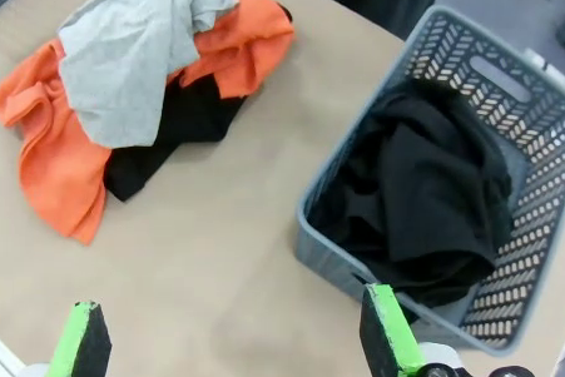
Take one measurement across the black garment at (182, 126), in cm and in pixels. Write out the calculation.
Physical size ~ 16.1 cm
Opposite edges: (121, 199), (217, 86)
Size in the image = sqrt((217 - 121)**2 + (199 - 86)**2) = 148 px
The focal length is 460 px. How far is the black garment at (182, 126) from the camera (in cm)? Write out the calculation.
Depth = focal length * physical size / size in the image = 460 * 16.1 / 148 = 50.0 cm
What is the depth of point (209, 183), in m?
0.491
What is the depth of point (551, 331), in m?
0.439
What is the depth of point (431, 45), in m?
0.488
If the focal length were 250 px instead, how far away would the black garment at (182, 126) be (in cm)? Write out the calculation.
Depth = focal length * physical size / size in the image = 250 * 16.1 / 148 = 27.2 cm
